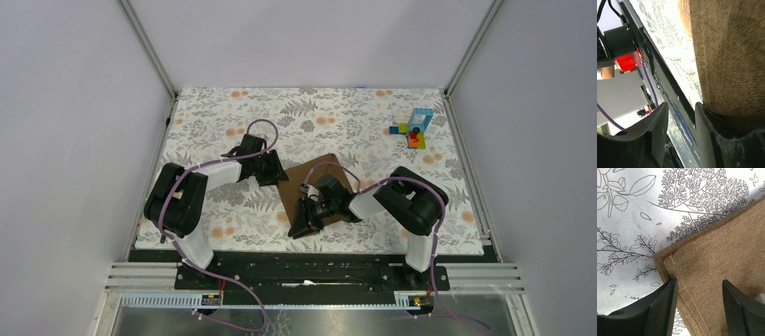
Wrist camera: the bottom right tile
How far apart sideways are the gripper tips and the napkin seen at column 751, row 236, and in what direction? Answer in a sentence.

The left/right displacement of the napkin seen at column 751, row 236 relative to the tool tip is 5.9 centimeters right.

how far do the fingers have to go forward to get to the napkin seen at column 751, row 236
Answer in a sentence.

In the gripper's forward direction, the gap from the tips to the napkin seen at column 751, row 236 measures 5.6 centimeters.

